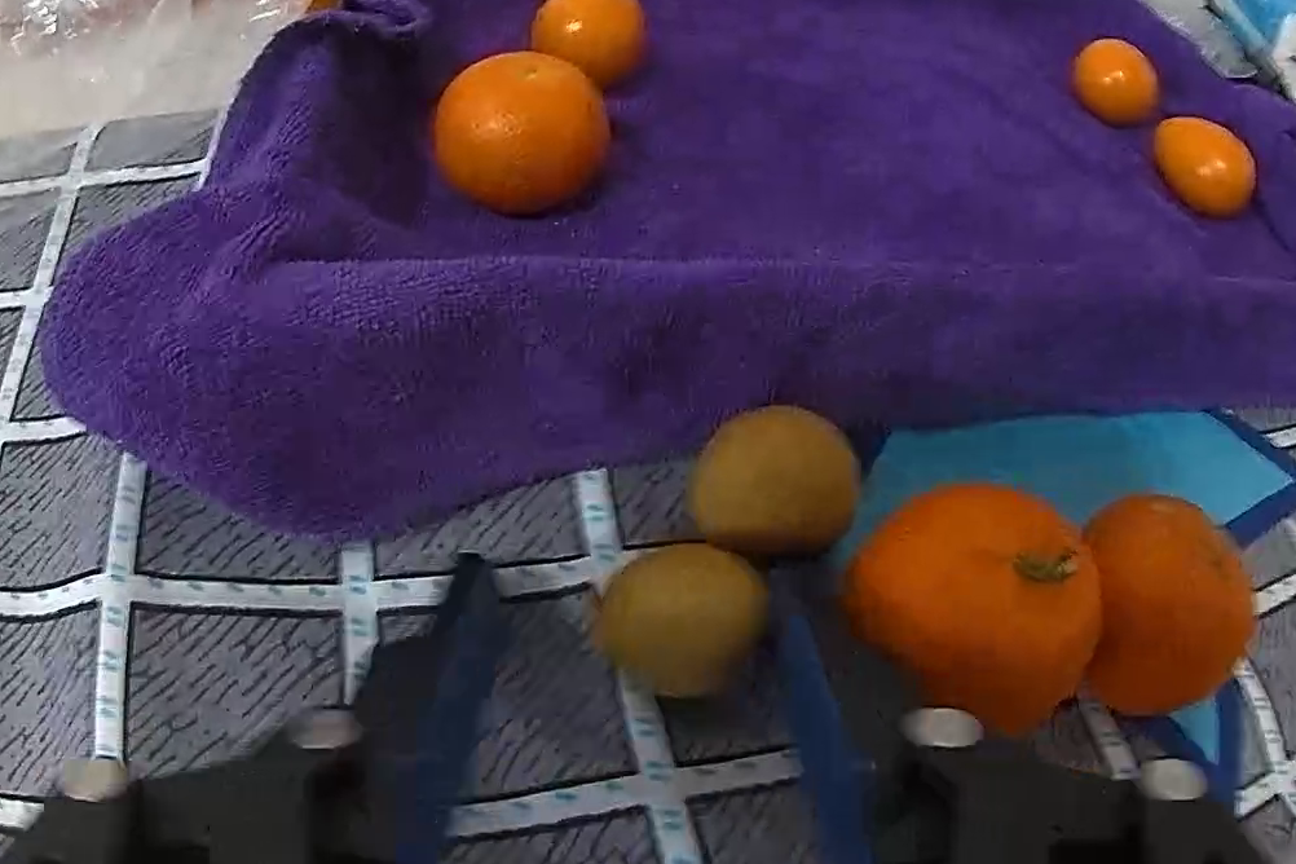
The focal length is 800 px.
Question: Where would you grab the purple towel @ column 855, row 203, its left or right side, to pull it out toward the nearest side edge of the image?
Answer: right

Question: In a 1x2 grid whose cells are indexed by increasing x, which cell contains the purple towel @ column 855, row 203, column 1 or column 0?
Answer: column 1

